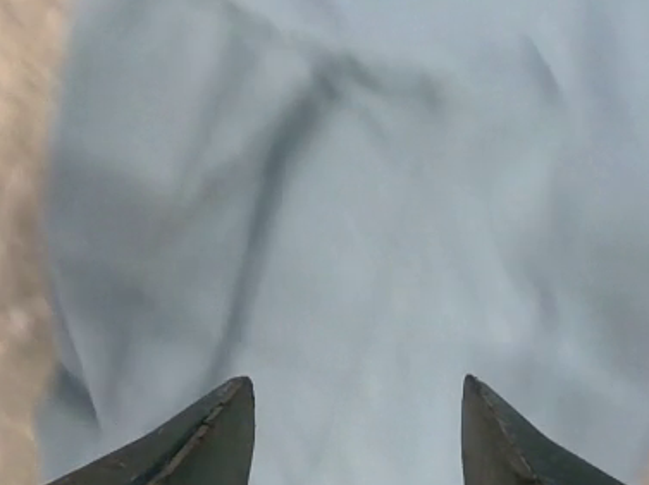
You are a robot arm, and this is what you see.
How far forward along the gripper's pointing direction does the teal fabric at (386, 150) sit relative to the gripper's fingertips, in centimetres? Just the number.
10.6
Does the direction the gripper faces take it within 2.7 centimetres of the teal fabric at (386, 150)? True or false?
True
